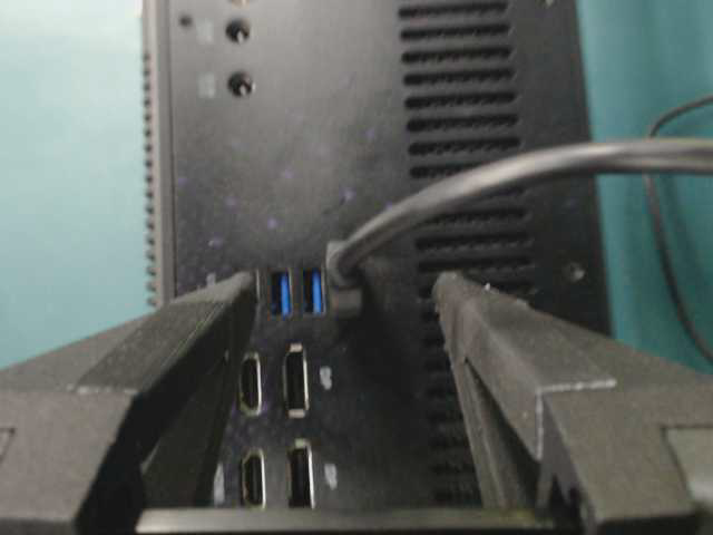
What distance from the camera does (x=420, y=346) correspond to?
0.181m

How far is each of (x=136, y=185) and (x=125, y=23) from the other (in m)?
0.088

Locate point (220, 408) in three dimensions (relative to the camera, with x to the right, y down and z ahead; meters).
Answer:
(-0.025, 0.024, 0.136)

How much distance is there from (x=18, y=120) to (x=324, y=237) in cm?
26.9

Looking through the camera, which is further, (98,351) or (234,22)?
(234,22)

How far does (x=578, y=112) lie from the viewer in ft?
0.621

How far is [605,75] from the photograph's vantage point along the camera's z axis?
15.20 inches

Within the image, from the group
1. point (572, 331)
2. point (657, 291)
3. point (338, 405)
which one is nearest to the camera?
point (572, 331)

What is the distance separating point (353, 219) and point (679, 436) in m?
0.116

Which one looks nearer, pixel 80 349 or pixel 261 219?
pixel 80 349

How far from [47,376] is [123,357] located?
0.011 metres

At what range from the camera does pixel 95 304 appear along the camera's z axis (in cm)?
36.9

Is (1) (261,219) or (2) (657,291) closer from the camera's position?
(1) (261,219)

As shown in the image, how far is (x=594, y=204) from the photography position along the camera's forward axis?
0.185 m

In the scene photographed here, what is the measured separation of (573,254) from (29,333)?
0.949ft

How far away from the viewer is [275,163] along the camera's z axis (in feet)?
0.610

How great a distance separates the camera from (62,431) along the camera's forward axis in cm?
7.9

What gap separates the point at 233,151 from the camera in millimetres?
186

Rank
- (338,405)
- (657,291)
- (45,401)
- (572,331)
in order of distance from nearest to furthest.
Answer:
(45,401) → (572,331) → (338,405) → (657,291)

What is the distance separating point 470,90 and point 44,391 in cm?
13.8

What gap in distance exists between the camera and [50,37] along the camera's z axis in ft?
1.262

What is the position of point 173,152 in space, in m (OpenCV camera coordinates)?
(-0.046, -0.033, 0.186)

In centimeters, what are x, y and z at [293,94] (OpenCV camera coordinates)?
(-1.5, -4.8, 18.8)
